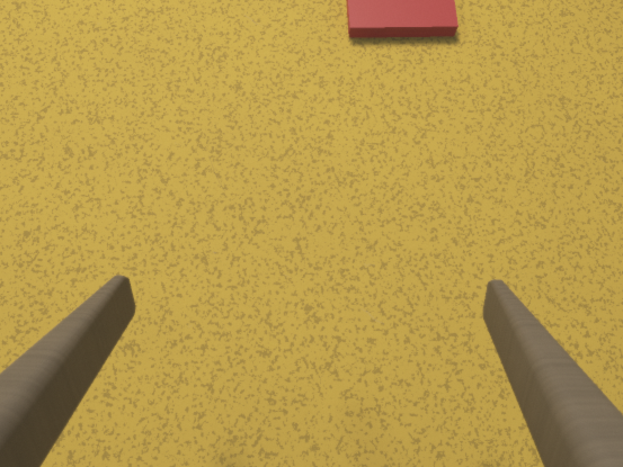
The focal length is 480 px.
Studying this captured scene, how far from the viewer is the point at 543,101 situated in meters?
0.25

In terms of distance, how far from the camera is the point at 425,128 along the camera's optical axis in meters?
0.24

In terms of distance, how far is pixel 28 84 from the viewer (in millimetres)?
249

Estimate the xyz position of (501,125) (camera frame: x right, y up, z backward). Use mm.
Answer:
(99, 57, -244)

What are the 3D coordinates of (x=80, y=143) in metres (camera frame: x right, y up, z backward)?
(-0.115, 0.045, -0.240)

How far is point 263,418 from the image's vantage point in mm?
205

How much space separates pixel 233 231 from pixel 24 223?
9.8 centimetres

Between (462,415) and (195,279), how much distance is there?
13.4 cm

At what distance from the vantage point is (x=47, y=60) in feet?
0.83

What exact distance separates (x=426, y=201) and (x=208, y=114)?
11.9cm

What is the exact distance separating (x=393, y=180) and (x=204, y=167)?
94 millimetres

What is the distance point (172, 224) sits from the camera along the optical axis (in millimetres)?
229

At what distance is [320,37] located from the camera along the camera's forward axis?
0.846 feet

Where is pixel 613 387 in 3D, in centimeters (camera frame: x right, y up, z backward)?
(13.5, -6.9, -20.9)

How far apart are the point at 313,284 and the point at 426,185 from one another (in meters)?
0.07

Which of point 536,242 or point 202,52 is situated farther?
point 202,52

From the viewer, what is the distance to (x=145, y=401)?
207mm

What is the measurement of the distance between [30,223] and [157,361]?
0.09 meters

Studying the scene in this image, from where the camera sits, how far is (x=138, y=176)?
0.23 m
